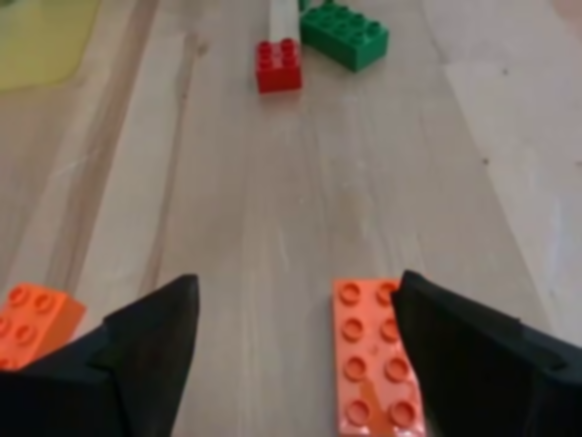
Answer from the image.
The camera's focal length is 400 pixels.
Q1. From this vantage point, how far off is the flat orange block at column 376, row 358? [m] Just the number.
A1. 0.160

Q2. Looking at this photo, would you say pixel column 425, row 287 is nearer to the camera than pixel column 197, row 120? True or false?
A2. True

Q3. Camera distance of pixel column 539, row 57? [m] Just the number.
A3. 0.285

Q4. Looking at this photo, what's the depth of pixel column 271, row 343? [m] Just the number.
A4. 0.186

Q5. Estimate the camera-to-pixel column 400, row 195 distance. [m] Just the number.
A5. 0.228

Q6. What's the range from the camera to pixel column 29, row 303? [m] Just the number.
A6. 0.186

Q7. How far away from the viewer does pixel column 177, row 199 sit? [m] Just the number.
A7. 0.240

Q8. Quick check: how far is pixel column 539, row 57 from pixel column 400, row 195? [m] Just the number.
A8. 0.158

